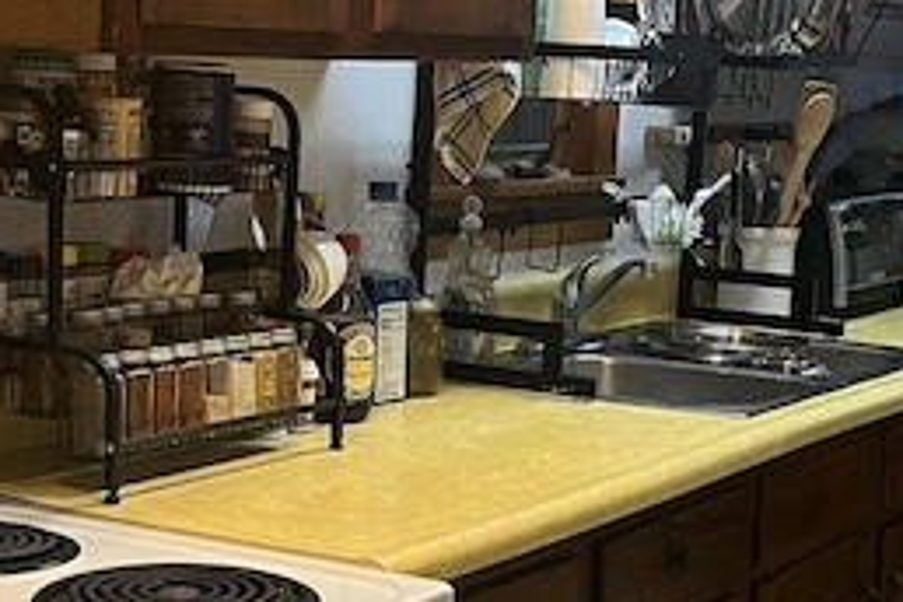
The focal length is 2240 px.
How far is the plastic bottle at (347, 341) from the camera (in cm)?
274.2
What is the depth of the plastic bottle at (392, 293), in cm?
300.0
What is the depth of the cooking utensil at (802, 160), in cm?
404.7
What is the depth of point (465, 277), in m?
3.262
